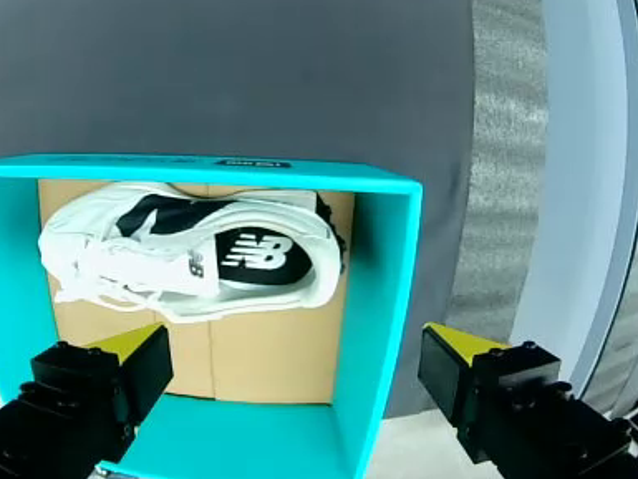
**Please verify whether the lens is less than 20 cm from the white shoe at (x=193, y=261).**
No.

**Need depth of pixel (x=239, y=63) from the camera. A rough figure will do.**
30 cm.

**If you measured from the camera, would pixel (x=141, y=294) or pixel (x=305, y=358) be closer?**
Pixel (x=141, y=294).

